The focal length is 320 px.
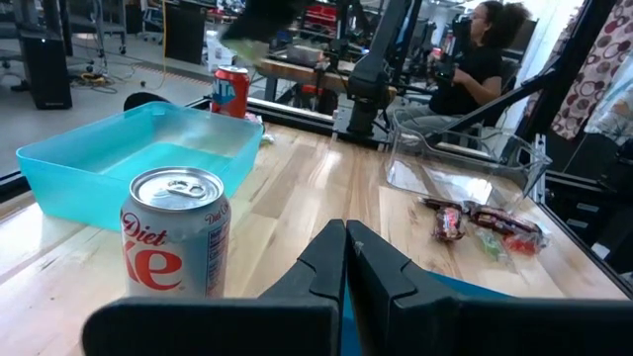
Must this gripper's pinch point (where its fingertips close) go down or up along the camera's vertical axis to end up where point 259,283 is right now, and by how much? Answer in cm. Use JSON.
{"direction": "down", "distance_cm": 7.9}

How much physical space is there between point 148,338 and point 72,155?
1.392 ft

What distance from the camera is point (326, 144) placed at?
69.2 cm

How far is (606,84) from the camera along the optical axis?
110.72 inches

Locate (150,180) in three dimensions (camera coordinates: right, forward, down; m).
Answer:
(-0.106, 0.201, 0.000)

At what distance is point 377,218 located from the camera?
1.499ft

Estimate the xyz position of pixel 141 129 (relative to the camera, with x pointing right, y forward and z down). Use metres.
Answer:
(-0.275, 0.496, -0.081)

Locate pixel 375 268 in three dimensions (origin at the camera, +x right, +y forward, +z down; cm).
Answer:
(1.3, 7.1, 1.9)

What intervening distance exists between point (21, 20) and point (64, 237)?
3.835 meters

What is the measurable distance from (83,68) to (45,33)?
3.857ft

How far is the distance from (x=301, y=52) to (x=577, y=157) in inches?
98.08

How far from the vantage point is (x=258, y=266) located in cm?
32.5

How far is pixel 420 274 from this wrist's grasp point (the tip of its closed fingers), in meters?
0.043

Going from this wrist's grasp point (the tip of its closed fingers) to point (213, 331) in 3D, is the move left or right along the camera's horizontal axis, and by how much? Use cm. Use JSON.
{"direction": "left", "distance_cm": 2.2}

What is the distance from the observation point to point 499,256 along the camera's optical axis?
42.6 cm

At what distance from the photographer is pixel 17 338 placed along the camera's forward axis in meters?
0.218

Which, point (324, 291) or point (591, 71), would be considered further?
point (591, 71)

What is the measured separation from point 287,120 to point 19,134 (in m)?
2.530

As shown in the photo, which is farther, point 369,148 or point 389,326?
point 369,148

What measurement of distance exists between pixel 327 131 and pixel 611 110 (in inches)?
108.22

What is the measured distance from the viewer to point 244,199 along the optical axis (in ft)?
1.419

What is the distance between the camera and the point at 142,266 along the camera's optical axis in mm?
188

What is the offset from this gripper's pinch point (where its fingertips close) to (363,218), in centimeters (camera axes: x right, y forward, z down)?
(5.3, 34.0, 3.3)

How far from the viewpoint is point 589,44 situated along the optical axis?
602 millimetres

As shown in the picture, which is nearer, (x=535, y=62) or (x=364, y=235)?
(x=364, y=235)

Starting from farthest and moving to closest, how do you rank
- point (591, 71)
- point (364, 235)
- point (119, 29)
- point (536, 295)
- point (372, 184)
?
point (119, 29) → point (591, 71) → point (372, 184) → point (536, 295) → point (364, 235)

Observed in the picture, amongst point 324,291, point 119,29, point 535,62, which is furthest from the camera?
point 119,29
